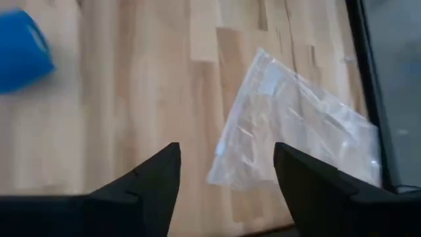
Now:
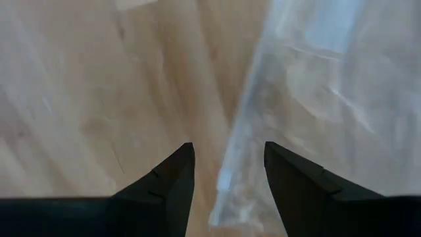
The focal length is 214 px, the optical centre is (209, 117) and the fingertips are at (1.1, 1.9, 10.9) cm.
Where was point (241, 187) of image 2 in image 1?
[229, 153]
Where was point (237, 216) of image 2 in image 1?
[224, 177]
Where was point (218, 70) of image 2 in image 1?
[224, 91]
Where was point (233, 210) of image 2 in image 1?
[223, 171]
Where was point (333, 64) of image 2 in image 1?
[268, 99]
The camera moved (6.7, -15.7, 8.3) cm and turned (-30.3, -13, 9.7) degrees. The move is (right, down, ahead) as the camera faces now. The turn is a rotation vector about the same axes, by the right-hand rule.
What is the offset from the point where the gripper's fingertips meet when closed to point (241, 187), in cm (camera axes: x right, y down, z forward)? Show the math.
Match in image 1: (229, 153)
Lens distortion: small
Corrected for the turn = (229, 153) rotated by (30.3, 13, -9.7) degrees = (280, 26)
Disparity in y = 26 - 187 = -161 px
Pixels from centre = 26 - 117 = -91 px
Depth = (focal length * move down - pixels from centre * move ahead) / disparity = (214 * (-15.7) - (-91) * 8.3) / (-161) = (-3359.8 - (-755.3)) / (-161) = -2604.5 / (-161) = 16.2 cm
Right of the camera = (x - centre x) * depth / focal length = (241 - 209) * 16.2 / 214 = 2.4 cm
Down from the camera = (y - centre y) * depth / focal length = (187 - 117) * 16.2 / 214 = 5.3 cm
Offset = (right, down, depth) - fingertips = (2.4, 5.3, 16.2) - (1.1, 1.9, 10.9) = (1.3, 3.4, 5.3) cm
Between the fingers? no
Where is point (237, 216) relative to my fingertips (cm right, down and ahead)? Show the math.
Match in image 1: (224, 177)
Lens distortion: small
Corrected for the turn = (224, 177) rotated by (30.3, 13, -9.7) degrees = (276, 53)
Disparity in y = 53 - 216 = -163 px
Pixels from centre = 53 - 117 = -64 px
Depth = (focal length * move down - pixels from centre * move ahead) / disparity = (214 * (-15.7) - (-64) * 8.3) / (-163) = (-3359.8 - (-531.2)) / (-163) = -2828.6 / (-163) = 17.4 cm
Right of the camera = (x - centre x) * depth / focal length = (237 - 209) * 17.4 / 214 = 2.3 cm
Down from the camera = (y - centre y) * depth / focal length = (216 - 117) * 17.4 / 214 = 8.0 cm
Offset = (right, down, depth) - fingertips = (2.3, 8.0, 17.4) - (1.1, 1.9, 10.9) = (1.2, 6.1, 6.5) cm
Between the fingers? no
